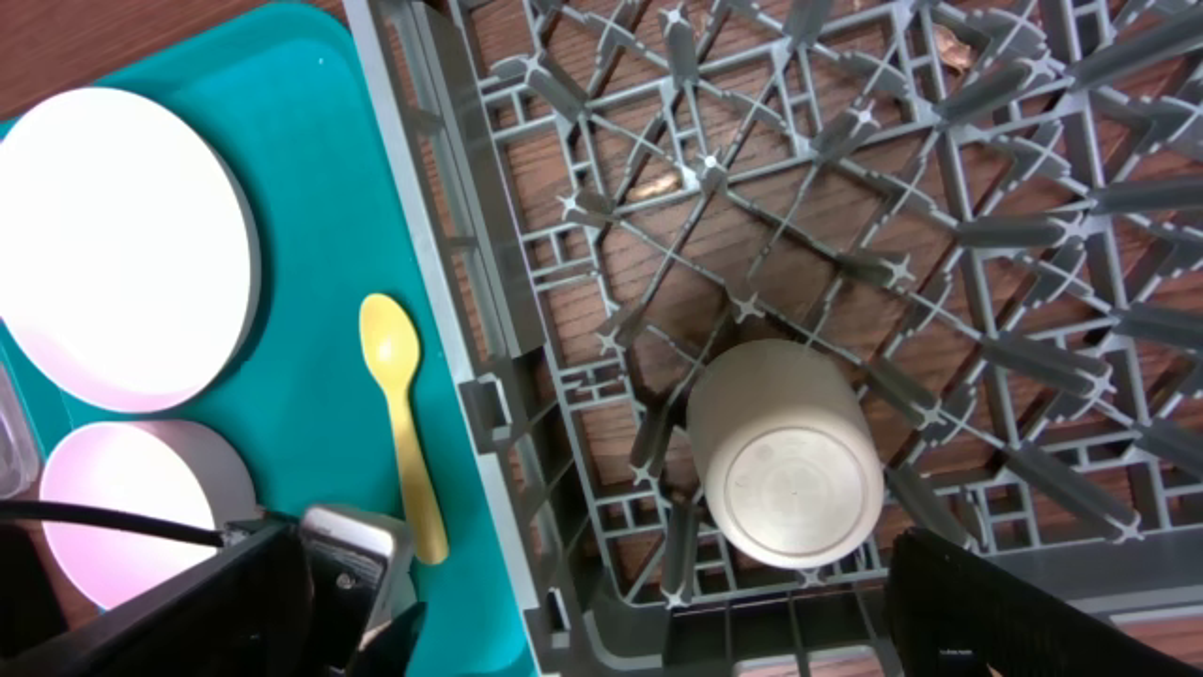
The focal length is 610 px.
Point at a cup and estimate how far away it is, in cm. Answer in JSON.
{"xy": [784, 457], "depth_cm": 19.5}
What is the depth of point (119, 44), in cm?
35.7
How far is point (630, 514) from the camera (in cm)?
31.9
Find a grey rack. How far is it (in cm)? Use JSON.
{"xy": [903, 172], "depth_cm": 27.6}
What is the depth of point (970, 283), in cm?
27.6
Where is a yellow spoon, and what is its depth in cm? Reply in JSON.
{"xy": [399, 433], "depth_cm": 34.4}
